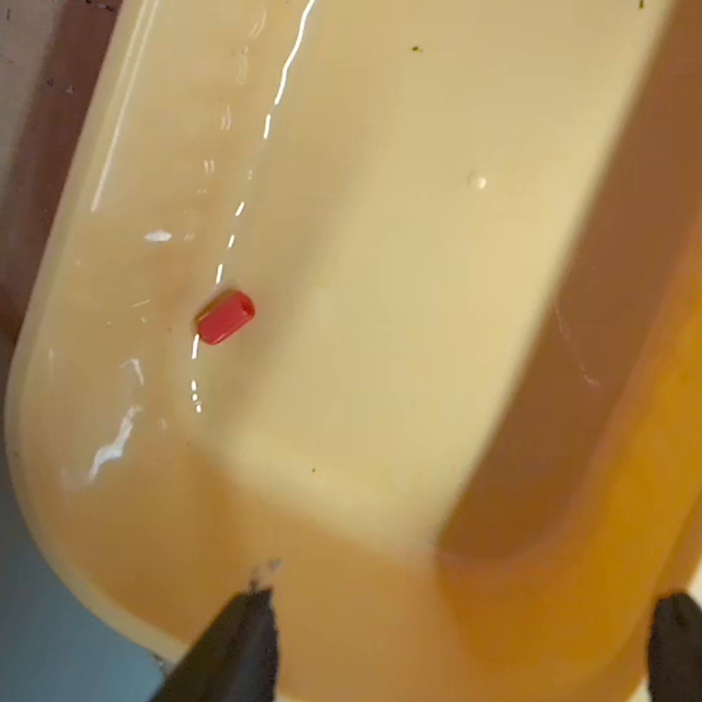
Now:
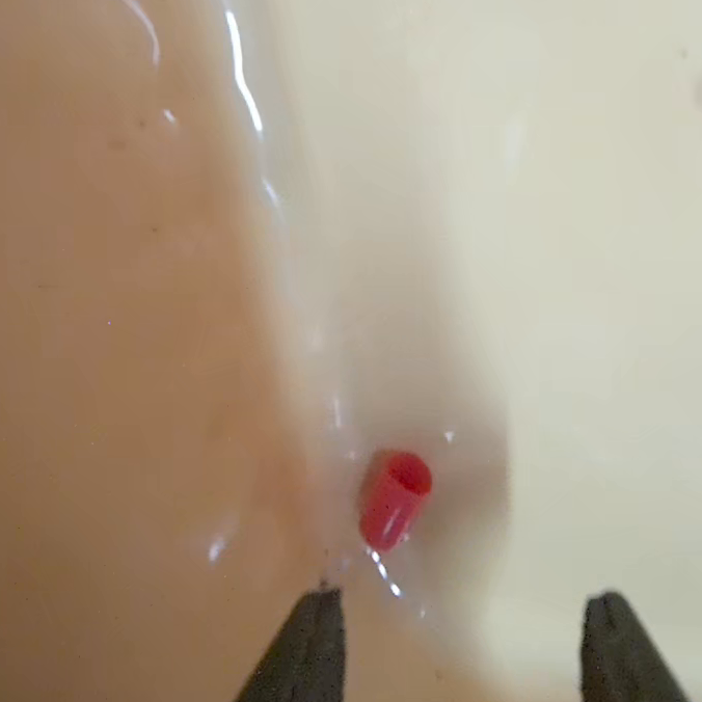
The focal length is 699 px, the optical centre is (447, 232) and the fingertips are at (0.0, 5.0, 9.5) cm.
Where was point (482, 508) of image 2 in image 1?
[265, 351]
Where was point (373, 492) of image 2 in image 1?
[205, 318]
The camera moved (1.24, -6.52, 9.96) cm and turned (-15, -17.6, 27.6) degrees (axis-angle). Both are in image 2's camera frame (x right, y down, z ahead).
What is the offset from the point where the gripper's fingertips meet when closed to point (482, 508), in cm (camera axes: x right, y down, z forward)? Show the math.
In image 1: (265, 351)
Lens distortion: small
Corrected for the turn = (265, 351) rotated by (15, 17.6, -27.6) degrees = (508, 189)
Shift in y = 189 − 508 = -319 px
Pixels from centre = 189 − 232 = -43 px
Depth = (focal length × move down − pixels from centre × move ahead) / shift = (699 × (-6.52) − (-43) × 9.96) / (-319) = (-4557.48 − (-428.28)) / (-319) = -4129.2 / (-319) = 12.9 cm
Right of the camera ≈ 0.6 cm
Down from the camera ≈ 4.8 cm
From the fingertips = (right, down, depth) − fingertips = (0.6, 4.8, 12.9) − (0.0, 5.0, 9.5) = (0.6, -0.2, 3.4) cm
Would the fingertips close on that exact spot? no
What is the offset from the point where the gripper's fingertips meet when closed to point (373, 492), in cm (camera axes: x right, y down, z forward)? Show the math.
In image 1: (205, 318)
Lens distortion: small
Corrected for the turn = (205, 318) rotated by (15, 17.6, -27.6) degrees = (444, 187)
Shift in y = 187 − 492 = -305 px
Pixels from centre = 187 − 232 = -45 px
Depth = (focal length × move down − pixels from centre × move ahead) / shift = (699 × (-6.52) − (-45) × 9.96) / (-305) = (-4557.48 − (-448.2)) / (-305) = -4109.28 / (-305) = 13.5 cm
Right of the camera ≈ -1.4 cm
Down from the camera ≈ 4.7 cm
From the fingertips = (right, down, depth) − fingertips = (-1.4, 4.7, 13.5) − (0.0, 5.0, 9.5) = (-1.4, -0.3, 4.0) cm
Would the fingertips close on that exact spot? no
